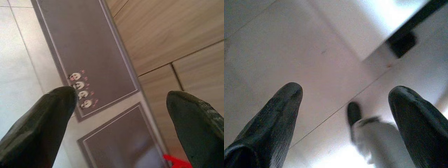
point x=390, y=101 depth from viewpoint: 10 centimeters.
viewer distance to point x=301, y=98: 10 centimeters.
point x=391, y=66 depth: 63 centimeters.
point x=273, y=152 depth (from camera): 6 centimeters.
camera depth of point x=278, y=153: 7 centimeters.
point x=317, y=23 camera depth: 64 centimeters.
